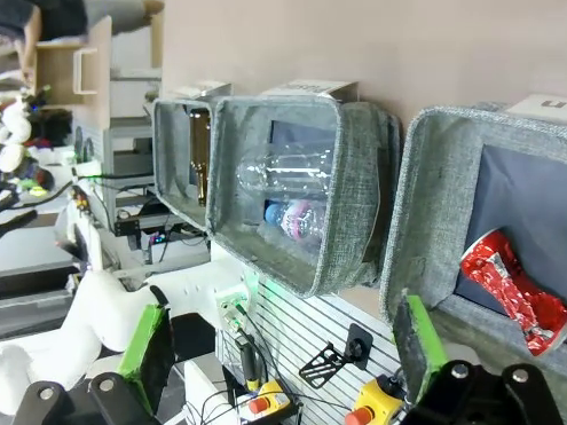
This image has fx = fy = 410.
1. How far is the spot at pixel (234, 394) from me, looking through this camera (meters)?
1.123
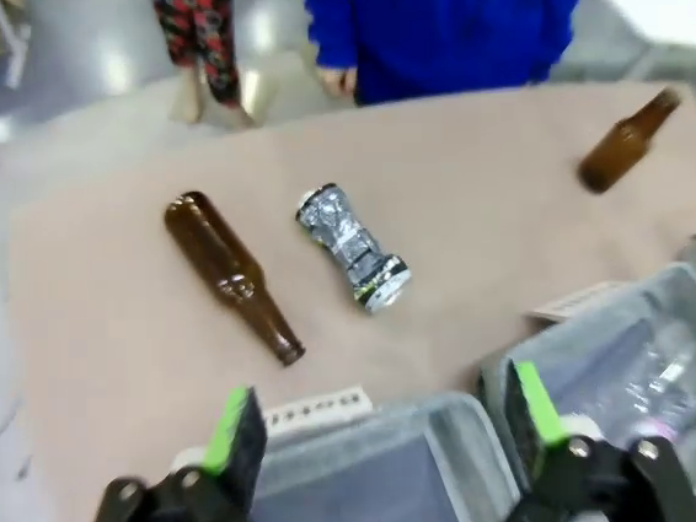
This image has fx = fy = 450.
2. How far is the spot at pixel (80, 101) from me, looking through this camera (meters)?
1.579
